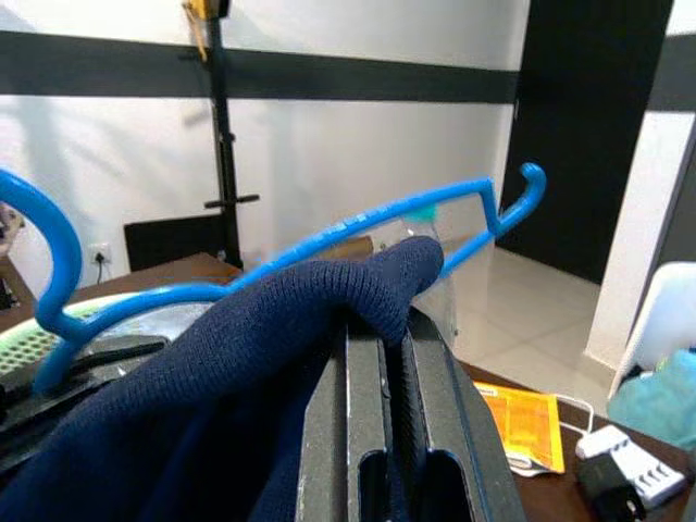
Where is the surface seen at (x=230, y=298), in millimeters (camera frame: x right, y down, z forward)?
(-25, 9, 92)

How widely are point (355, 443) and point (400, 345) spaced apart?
2.2cm

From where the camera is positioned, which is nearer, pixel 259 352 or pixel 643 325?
pixel 259 352

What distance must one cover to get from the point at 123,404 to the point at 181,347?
17 mm

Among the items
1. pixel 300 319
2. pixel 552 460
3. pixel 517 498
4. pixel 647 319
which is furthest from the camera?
pixel 647 319

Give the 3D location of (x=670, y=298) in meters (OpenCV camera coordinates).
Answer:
(0.675, 0.090, 0.919)

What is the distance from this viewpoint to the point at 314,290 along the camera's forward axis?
0.269ft

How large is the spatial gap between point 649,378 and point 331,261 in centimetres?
98.0

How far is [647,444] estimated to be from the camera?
0.50m

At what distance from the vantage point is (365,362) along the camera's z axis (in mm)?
74

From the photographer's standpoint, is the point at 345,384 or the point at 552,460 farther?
the point at 552,460

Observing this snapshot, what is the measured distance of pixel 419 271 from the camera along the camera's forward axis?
0.10 metres

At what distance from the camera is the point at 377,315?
0.261ft

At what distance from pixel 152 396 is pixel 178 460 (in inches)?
1.00

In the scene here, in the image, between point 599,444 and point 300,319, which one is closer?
point 300,319

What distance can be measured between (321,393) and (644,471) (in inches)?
19.68

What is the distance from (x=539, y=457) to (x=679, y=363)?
0.58m

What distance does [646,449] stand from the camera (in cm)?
48.1

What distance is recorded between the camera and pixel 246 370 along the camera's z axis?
0.09 metres

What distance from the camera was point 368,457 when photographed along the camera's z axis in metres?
0.06

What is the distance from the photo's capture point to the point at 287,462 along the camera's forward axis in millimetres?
96

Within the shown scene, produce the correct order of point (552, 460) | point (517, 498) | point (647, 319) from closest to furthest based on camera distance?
point (517, 498) → point (552, 460) → point (647, 319)

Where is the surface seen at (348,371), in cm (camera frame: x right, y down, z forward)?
(0.0, 1.9, 7.2)
